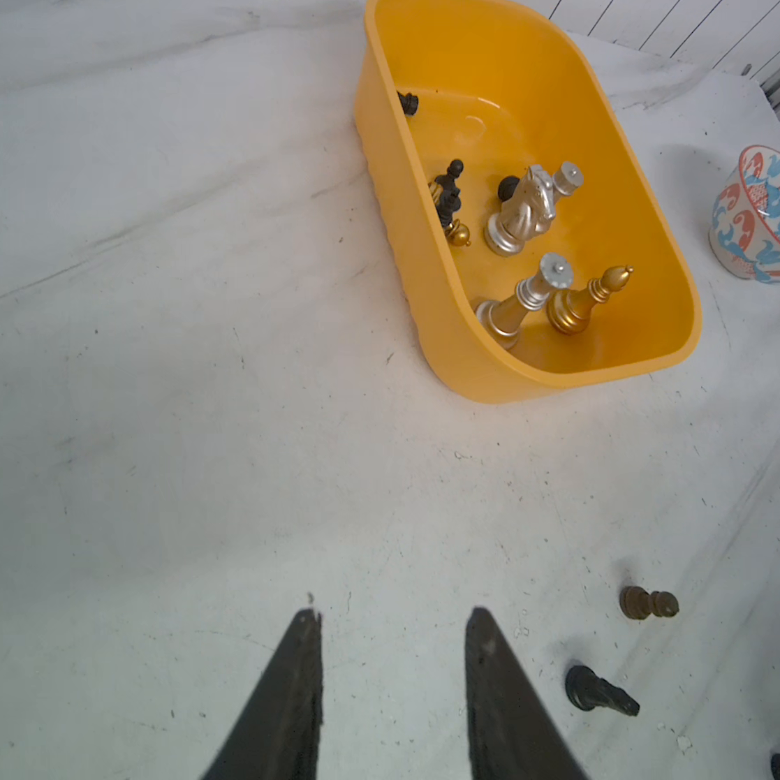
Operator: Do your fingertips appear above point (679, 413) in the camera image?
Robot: no
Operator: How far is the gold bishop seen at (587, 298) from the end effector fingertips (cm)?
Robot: 24.2 centimetres
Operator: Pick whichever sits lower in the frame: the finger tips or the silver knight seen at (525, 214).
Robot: the finger tips
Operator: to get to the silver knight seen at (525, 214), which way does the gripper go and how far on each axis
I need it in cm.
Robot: right by 8.6 centimetres, up by 3.4 centimetres and forward by 23.0 centimetres
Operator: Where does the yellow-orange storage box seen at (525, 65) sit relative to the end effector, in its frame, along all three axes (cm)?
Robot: right by 10.1 centimetres, up by 11.3 centimetres and forward by 32.7 centimetres
